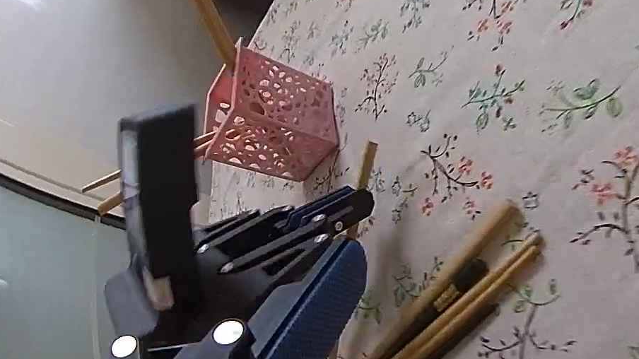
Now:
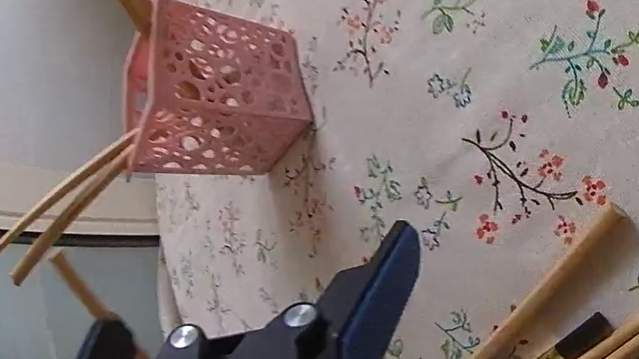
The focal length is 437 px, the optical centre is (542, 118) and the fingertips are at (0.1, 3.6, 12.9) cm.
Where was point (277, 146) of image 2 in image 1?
[311, 160]
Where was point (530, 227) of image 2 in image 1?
[450, 205]
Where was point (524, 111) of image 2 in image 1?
[455, 133]
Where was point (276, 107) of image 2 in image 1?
[314, 130]
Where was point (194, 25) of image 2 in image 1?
[263, 68]
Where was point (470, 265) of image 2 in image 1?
[416, 231]
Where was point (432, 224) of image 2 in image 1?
[399, 205]
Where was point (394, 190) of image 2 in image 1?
[380, 185]
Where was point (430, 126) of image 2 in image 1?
[404, 144]
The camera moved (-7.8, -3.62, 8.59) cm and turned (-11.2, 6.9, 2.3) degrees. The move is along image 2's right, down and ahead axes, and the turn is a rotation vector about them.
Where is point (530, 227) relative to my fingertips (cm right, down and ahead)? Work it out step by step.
Same point in image 1: (450, 205)
Lens distortion: small
Corrected for the turn = (450, 205) rotated by (11.2, -6.9, -2.3) degrees = (398, 124)
Shift in x = 398 - 530 = -132 px
Pixels from centre = 398 - 542 = -144 px
Depth = (focal length * move right - pixels from centre * move ahead) / shift = (437 * (-7.8) - (-144) * 8.59) / (-132) = (-3408.6 - (-1236.96)) / (-132) = -2171.64 / (-132) = 16.5 cm
Right of the camera = (x - centre x) * depth / focal length = (530 - 542) * 16.5 / 437 = -0.5 cm
Down from the camera = (y - centre y) * depth / focal length = (227 - 118) * 16.5 / 437 = 4.1 cm
From the fingertips = (right, down, depth) - fingertips = (-0.5, 4.1, 16.5) - (0.1, 3.6, 12.9) = (-0.6, 0.5, 3.6) cm
Would the fingertips close on that exact spot? no
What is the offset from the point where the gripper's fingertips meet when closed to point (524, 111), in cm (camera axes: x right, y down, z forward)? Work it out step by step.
Same point in image 1: (455, 133)
Lens distortion: small
Corrected for the turn = (455, 133) rotated by (11.2, -6.9, -2.3) degrees = (396, 51)
Shift in x = 396 - 524 = -128 px
Pixels from centre = 396 - 542 = -146 px
Depth = (focal length * move right - pixels from centre * move ahead) / shift = (437 * (-7.8) - (-146) * 8.59) / (-128) = (-3408.6 - (-1254.14)) / (-128) = -2154.46 / (-128) = 16.8 cm
Right of the camera = (x - centre x) * depth / focal length = (524 - 542) * 16.8 / 437 = -0.7 cm
Down from the camera = (y - centre y) * depth / focal length = (111 - 118) * 16.8 / 437 = -0.3 cm
From the fingertips = (right, down, depth) - fingertips = (-0.7, -0.3, 16.8) - (0.1, 3.6, 12.9) = (-0.8, -3.9, 3.9) cm
Would the fingertips close on that exact spot? no
